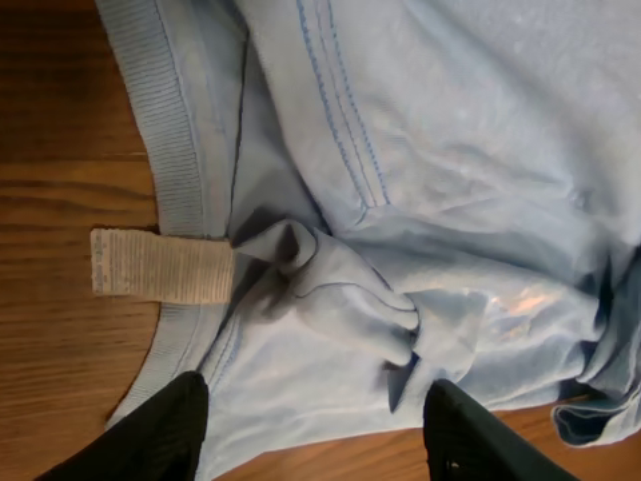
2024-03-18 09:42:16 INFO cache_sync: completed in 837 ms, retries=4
Q: Please tell me how long the thing @ x=158, y=265 is. Tell me briefly.
A: About 1.9 inches.
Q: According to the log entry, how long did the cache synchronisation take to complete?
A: 837 ms
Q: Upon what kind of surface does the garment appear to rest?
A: A brown wood-grain surface
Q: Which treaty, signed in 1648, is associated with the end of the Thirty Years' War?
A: The Peace of Westphalia is associated with the end of the Thirty Years' War.
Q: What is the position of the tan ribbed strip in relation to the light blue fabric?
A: The tan ribbed strip lies across the left edge of the light blue fabric, with one end extending past it.
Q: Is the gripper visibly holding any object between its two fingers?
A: No, the two gripper fingers are apart and no object is visibly held between them.
Q: Okay, the thing @ x=158, y=265 versus the thing @ x=179, y=134: which one's closer to the camera? Tell me briefly.
A: Going with the thing @ x=179, y=134.
